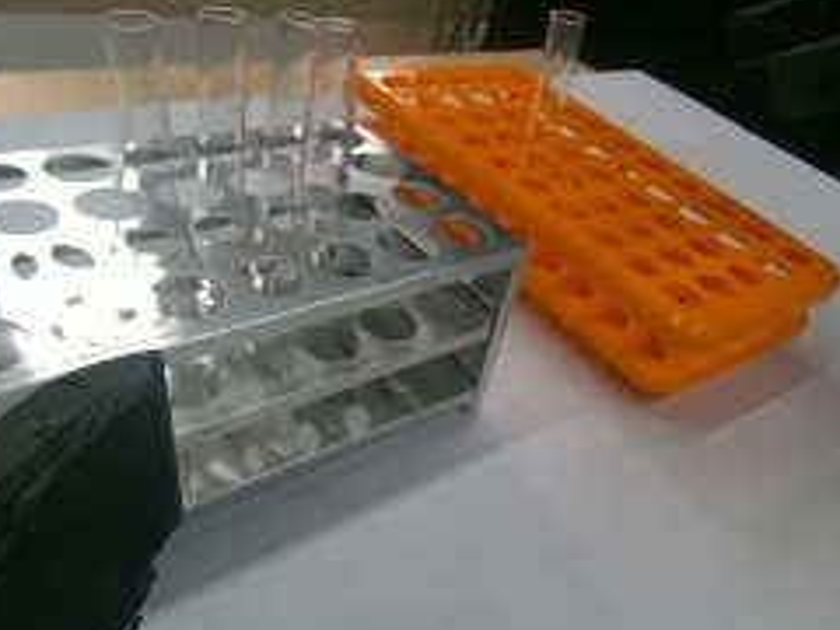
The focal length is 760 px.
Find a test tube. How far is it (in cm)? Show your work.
Pixel: (131, 26)
Edge pixels: (130, 13), (147, 163)
Apparent size = sqrt((147 - 130)^2 + (163 - 13)^2) = 151 px
Physical size ≈ 4.4 cm
Distance from the camera = focal length * physical size / apparent size = 760 * 4.4 / 151 = 22.1 cm
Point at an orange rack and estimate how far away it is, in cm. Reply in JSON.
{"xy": [673, 278], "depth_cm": 30.9}
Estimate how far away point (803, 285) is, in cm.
33.3
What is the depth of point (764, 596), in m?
0.255
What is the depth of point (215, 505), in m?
0.228
